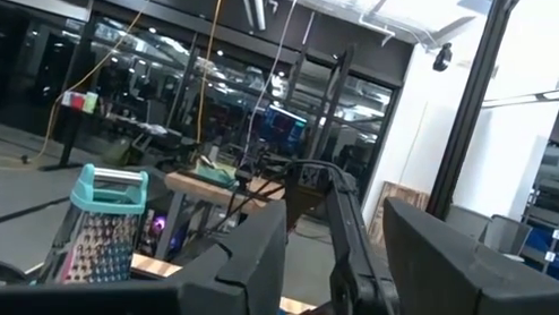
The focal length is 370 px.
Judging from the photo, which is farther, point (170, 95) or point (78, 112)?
point (170, 95)

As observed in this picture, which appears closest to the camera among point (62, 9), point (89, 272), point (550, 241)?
point (89, 272)

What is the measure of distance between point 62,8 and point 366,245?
17.952ft

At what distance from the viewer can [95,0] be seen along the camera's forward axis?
15.571ft

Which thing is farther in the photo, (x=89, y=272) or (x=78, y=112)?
(x=78, y=112)

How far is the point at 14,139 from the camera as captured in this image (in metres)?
4.65

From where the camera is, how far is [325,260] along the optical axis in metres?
3.88

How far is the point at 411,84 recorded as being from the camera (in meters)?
4.77

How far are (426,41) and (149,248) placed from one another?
13.297ft

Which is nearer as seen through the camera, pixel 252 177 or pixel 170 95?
pixel 252 177

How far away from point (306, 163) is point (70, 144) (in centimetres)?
453.3

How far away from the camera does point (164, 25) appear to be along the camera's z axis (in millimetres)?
4737

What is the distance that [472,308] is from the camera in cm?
6.0

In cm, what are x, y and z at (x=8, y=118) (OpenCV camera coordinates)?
(-335.8, -48.8, 476.1)

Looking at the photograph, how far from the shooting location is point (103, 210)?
25.31 inches

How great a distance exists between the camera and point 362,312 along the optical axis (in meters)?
0.41

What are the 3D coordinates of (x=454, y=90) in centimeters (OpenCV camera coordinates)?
(233.0, -89.6, 469.8)

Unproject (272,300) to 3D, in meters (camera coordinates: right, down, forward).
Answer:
(-0.001, 0.032, 0.083)

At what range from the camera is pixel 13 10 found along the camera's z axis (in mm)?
4718

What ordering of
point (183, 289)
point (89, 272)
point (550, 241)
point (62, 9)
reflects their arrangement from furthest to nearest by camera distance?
point (62, 9), point (550, 241), point (89, 272), point (183, 289)

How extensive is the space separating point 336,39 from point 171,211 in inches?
142.04

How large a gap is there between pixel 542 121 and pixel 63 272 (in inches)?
200.93

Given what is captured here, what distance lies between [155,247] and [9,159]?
2.64 meters
